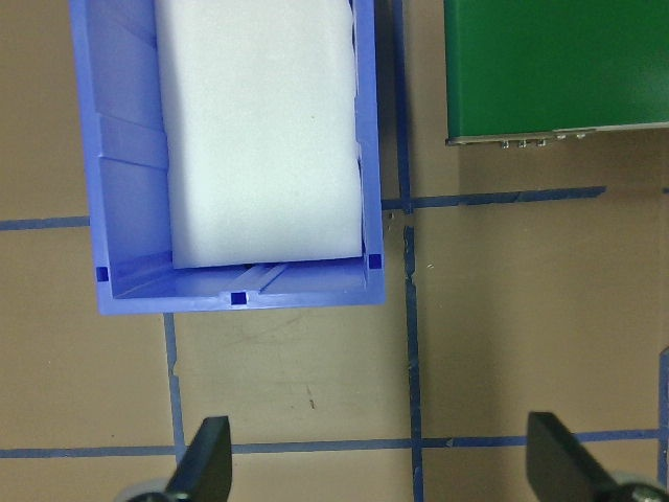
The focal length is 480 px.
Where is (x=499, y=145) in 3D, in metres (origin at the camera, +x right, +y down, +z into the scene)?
(0.146, -0.096, 0.440)

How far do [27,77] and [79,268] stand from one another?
7.46 inches

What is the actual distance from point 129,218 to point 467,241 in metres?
0.295

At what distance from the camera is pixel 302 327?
47.4 cm

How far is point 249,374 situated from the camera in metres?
0.483

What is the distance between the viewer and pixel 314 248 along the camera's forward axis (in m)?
0.429

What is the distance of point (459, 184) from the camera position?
1.482 ft

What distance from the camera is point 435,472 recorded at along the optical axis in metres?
0.483

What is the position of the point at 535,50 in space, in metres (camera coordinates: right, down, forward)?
(0.151, -0.153, 0.369)

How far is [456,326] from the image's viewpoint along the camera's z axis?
0.466 metres

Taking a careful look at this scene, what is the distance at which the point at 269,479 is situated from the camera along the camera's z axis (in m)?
0.493

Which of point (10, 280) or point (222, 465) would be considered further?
point (10, 280)

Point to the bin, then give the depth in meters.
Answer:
(124, 210), 0.359 meters

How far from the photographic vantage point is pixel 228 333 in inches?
18.86

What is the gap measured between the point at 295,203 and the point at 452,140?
0.143m

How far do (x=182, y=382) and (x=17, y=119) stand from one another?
11.95 inches

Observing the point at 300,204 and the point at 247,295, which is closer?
the point at 247,295
